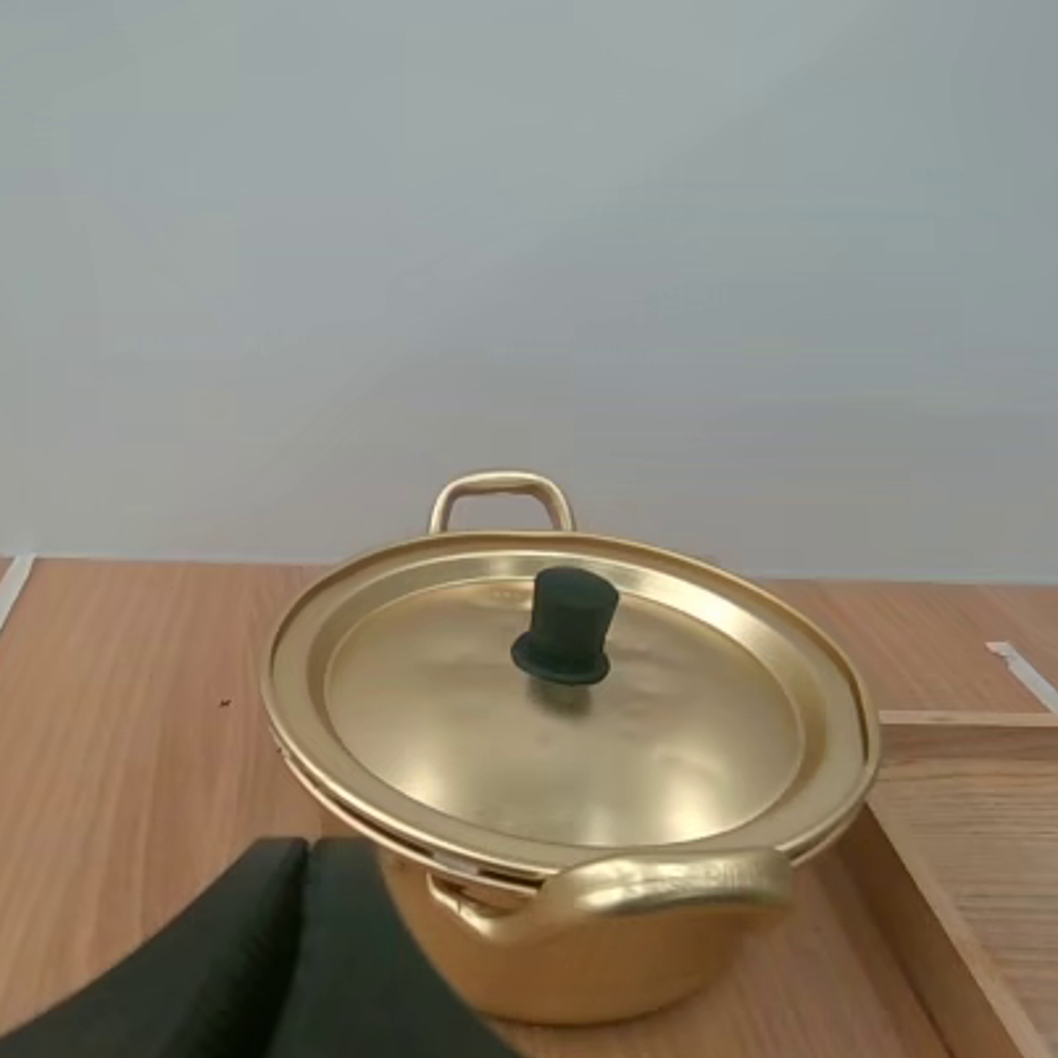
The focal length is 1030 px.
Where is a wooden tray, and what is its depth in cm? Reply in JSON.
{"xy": [1046, 861], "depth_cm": 32.6}
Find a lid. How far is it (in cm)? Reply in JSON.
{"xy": [530, 704], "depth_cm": 26.8}
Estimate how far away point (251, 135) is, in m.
0.392
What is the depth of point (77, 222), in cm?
40.6
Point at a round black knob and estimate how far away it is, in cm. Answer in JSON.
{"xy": [559, 651], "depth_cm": 27.5}
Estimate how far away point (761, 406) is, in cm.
46.2
